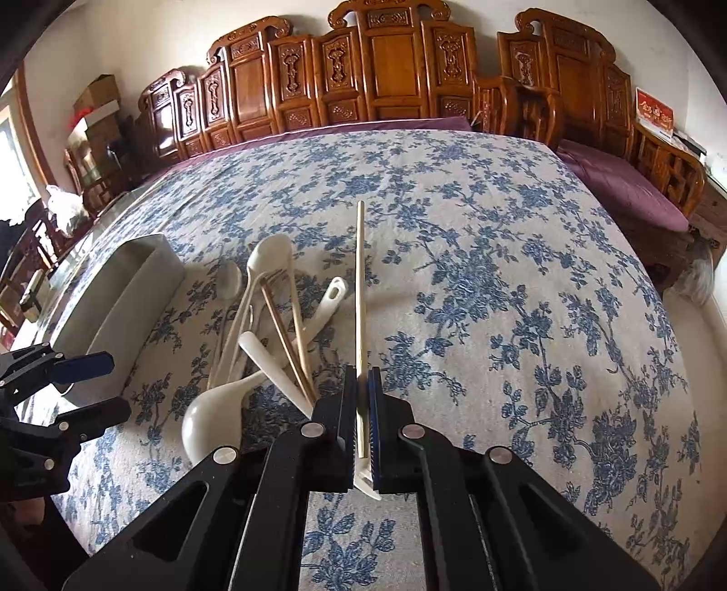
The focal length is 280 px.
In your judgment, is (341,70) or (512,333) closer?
(512,333)

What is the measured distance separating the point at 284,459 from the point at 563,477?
15.6 cm

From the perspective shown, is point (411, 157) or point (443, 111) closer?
point (411, 157)

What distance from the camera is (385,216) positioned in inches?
11.28

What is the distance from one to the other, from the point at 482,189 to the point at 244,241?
297 mm

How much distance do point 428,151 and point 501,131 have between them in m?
0.31

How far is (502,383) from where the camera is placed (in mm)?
156

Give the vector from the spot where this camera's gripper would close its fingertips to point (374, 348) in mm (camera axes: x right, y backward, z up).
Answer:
(7, -58, 9)

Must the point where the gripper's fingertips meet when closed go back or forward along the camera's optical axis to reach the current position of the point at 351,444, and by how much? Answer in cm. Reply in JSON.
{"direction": "back", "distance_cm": 5.2}

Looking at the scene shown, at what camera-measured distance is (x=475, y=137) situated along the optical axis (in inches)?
17.94

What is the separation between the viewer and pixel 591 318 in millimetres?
170

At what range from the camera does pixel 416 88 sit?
34.68 inches

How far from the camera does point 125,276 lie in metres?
0.28

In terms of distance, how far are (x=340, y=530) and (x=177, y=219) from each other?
0.49 m

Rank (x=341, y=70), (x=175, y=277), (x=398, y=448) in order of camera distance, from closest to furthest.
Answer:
(x=398, y=448), (x=175, y=277), (x=341, y=70)

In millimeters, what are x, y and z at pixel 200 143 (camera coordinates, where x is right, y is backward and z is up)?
(-926, -1204, 933)

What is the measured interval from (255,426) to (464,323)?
0.520ft

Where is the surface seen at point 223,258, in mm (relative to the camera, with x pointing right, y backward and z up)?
(-155, -283, 54)

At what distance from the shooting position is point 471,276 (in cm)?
21.7

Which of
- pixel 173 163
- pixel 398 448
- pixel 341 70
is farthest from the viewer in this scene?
pixel 173 163

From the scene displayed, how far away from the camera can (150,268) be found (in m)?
0.22

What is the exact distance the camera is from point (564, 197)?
0.942 ft

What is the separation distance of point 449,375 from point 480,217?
7.36 inches

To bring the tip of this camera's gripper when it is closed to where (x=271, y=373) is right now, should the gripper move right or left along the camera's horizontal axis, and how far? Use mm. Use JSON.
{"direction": "left", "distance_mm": 58}

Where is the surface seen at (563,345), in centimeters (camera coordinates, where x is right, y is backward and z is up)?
(14.6, -16.4, -2.8)

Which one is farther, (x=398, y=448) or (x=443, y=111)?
(x=443, y=111)

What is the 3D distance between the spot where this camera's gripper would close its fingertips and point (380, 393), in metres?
0.03
